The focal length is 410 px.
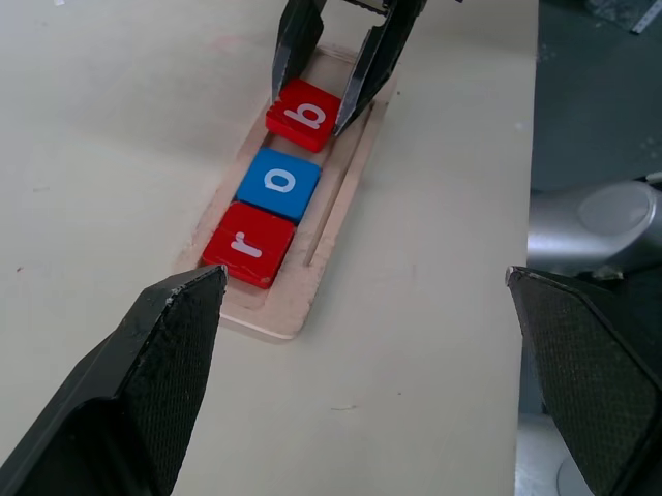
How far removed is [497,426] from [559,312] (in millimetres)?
98

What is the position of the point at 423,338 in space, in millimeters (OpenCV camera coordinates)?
(38, 37, 169)

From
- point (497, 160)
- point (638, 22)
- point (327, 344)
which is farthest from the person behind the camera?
point (638, 22)

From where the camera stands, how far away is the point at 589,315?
0.071 m

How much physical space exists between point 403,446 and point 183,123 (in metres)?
0.173

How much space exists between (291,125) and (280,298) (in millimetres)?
82

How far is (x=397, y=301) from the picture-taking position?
0.175 meters

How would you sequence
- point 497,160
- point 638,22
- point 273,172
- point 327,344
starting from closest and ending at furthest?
point 327,344 → point 273,172 → point 497,160 → point 638,22

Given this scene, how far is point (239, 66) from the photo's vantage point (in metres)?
0.219

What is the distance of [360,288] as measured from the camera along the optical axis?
175 millimetres

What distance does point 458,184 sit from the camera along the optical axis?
206 mm

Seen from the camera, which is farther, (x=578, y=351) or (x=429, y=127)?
(x=429, y=127)

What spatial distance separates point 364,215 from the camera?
0.624 ft

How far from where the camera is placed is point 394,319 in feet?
0.561

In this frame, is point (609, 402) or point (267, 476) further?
point (267, 476)

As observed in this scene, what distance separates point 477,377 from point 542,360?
0.085 m

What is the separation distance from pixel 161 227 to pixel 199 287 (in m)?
0.101

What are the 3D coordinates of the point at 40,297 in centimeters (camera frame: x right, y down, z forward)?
(-11.0, 1.8, 15.4)

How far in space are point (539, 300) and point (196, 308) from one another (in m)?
0.072

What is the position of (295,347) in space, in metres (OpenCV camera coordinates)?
(-0.014, 0.039, 0.160)

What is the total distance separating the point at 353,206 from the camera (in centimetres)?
19.1

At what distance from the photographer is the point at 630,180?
368mm
